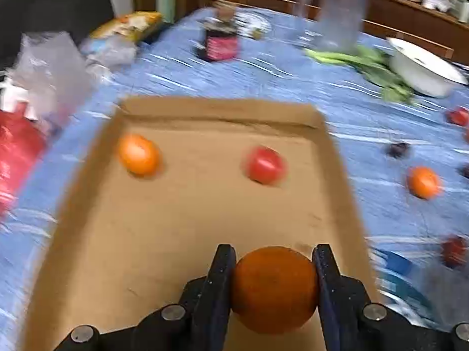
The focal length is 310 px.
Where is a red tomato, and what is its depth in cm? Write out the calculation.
Pixel: (265, 166)
Opposite edges: (248, 158), (283, 175)
Span in the image = √((283 - 248)² + (175 - 158)²) = 39 px
Actual span ≈ 3.2 cm
Depth = focal length × actual span / span in the image = 310 × 3.2 / 39 = 25.4 cm
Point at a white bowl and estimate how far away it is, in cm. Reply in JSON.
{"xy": [422, 69], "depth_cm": 42.2}
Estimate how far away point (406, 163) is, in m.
0.323
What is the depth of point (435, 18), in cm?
85.1
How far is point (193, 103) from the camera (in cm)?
28.7
